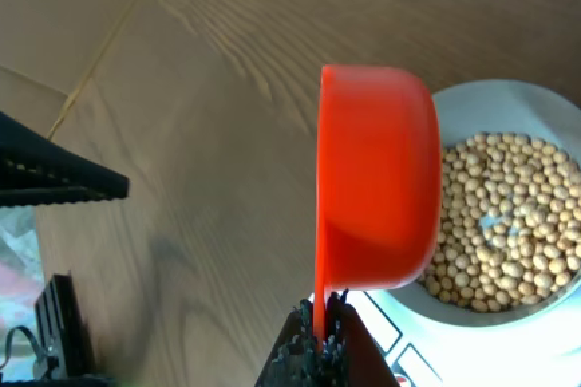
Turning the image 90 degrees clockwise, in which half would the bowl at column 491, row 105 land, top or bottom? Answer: bottom
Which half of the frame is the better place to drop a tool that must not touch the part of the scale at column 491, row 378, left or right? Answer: left
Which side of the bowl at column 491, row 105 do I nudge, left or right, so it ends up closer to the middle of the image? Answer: right
